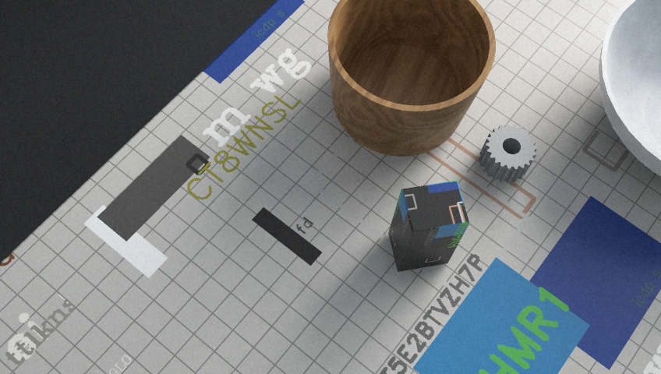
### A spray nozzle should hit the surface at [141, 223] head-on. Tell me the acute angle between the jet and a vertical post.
0 degrees

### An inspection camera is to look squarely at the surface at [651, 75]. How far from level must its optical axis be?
81 degrees

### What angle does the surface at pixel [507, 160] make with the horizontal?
0 degrees

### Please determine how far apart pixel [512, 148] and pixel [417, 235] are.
12 cm

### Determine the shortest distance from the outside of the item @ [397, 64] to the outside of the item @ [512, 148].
2 cm

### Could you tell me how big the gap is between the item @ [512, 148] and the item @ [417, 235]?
5 cm

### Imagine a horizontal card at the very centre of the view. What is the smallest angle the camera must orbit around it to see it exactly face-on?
25 degrees

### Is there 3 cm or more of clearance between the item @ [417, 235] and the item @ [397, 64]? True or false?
True

